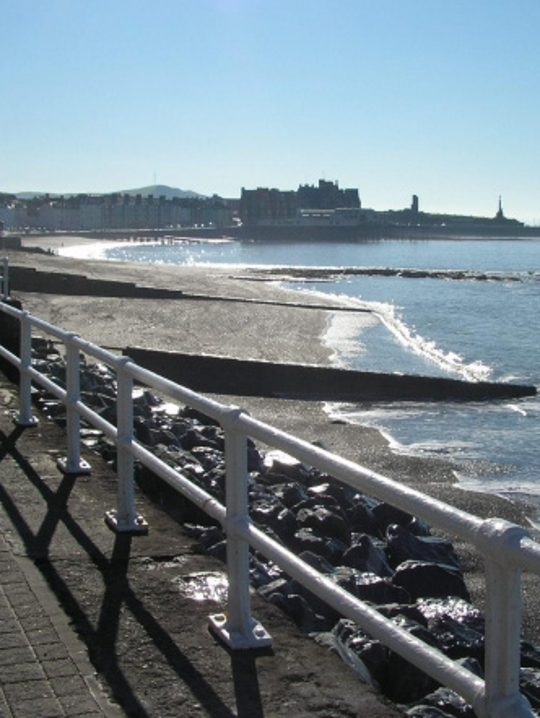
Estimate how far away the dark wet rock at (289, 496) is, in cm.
1031.6
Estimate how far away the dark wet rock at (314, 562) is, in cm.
754.5
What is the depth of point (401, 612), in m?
6.219
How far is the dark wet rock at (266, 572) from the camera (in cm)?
688.3
